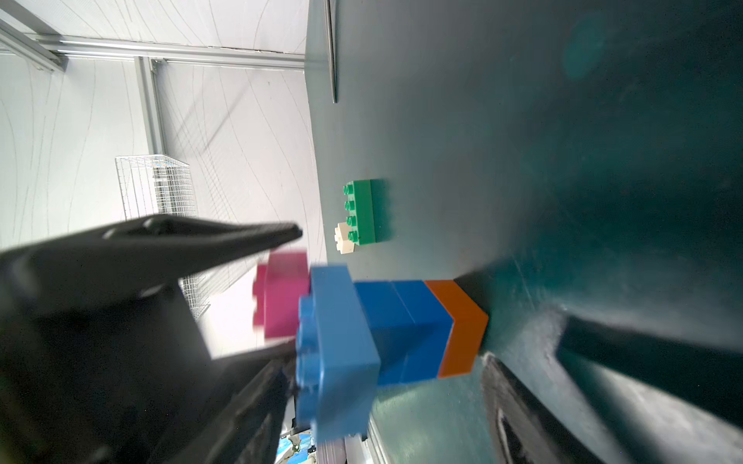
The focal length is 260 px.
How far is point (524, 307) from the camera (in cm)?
10.2
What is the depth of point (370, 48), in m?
0.24
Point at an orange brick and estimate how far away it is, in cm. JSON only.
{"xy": [470, 319], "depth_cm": 11.7}
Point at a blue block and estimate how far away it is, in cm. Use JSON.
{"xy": [339, 363], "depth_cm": 8.1}
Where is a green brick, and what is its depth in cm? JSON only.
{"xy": [357, 189], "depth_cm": 27.1}
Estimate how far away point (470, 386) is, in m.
0.14
